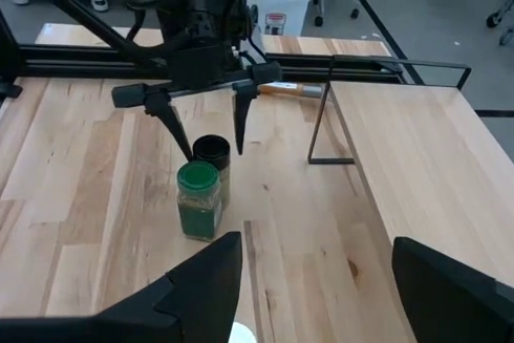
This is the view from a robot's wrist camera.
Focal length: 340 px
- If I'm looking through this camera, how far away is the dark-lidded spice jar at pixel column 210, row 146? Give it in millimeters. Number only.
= 407
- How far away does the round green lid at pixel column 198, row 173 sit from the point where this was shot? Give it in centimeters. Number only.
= 37.5
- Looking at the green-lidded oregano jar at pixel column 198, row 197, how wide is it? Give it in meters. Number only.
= 0.047
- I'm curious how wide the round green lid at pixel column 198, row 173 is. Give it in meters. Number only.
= 0.043
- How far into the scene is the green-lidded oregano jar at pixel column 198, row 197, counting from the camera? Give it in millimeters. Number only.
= 368
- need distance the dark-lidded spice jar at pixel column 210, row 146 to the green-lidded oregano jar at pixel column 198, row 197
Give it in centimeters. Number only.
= 7.2
